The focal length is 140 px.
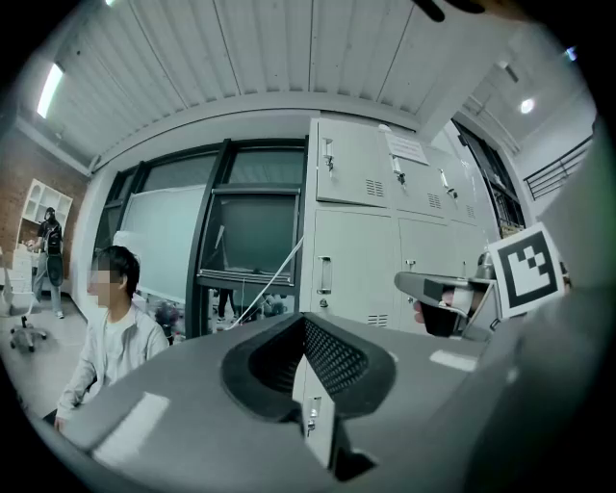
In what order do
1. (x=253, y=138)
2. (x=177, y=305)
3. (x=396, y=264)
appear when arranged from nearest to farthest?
(x=396, y=264) → (x=177, y=305) → (x=253, y=138)

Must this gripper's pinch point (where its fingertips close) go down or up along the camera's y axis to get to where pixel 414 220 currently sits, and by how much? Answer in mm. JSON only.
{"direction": "up", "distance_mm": 147}

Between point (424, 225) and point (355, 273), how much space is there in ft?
1.114

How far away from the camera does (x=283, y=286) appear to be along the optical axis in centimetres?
110.6

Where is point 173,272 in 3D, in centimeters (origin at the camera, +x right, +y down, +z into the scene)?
(-133.8, 27.0, 114.6)

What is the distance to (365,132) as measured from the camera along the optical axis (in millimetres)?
534

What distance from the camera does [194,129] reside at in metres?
1.135

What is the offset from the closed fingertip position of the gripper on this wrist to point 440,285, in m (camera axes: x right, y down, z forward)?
(0.139, -0.009, 0.013)

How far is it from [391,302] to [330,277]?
0.216 m

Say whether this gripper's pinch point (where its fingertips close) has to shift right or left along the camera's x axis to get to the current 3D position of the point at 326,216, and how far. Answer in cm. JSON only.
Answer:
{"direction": "right", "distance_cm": 5.5}

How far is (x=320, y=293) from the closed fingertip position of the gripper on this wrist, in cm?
30.7

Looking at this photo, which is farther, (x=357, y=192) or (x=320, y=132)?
(x=320, y=132)

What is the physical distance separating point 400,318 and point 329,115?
1735 mm

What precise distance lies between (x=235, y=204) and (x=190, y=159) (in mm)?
1114

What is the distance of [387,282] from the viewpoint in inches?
16.38

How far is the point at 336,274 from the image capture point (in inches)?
16.41

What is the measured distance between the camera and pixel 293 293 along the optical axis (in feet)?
3.598

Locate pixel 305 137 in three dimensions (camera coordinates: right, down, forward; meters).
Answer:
(-0.013, -1.192, 1.383)

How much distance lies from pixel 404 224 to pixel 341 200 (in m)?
0.245

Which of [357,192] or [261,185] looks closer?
[357,192]

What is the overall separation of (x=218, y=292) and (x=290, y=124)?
1821mm

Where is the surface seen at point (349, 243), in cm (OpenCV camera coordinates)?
(13.3, -0.7, 43.7)

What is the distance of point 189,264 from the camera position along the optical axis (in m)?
1.066

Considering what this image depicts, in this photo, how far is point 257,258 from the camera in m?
1.279

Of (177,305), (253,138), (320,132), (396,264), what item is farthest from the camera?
(253,138)

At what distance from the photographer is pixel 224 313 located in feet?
4.005
